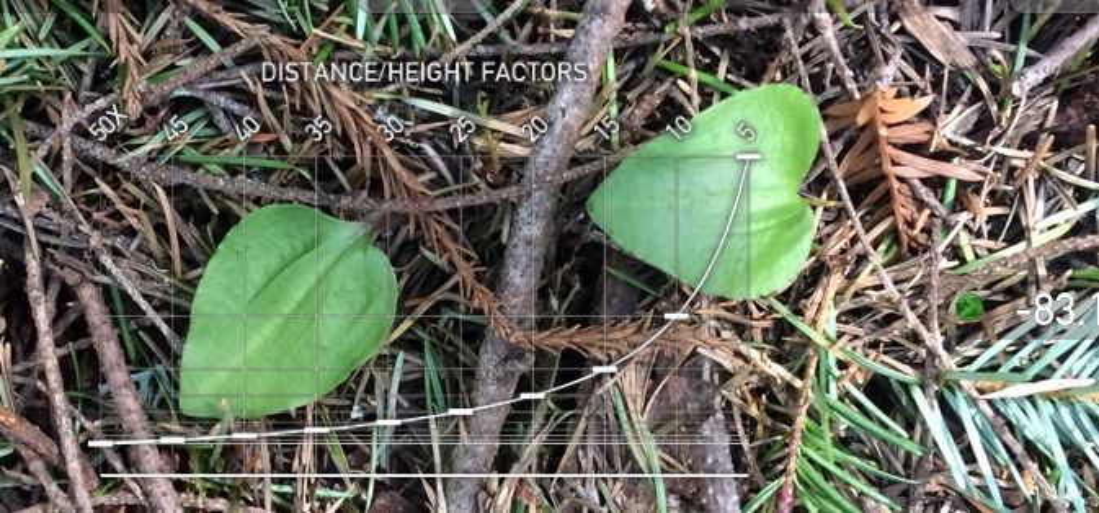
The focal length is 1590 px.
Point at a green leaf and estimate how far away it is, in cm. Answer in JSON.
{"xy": [706, 188], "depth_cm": 41.1}
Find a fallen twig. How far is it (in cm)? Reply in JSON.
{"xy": [309, 195], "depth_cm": 41.6}
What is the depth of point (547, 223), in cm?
41.2
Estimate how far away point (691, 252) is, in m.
0.411
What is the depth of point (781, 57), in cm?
41.2
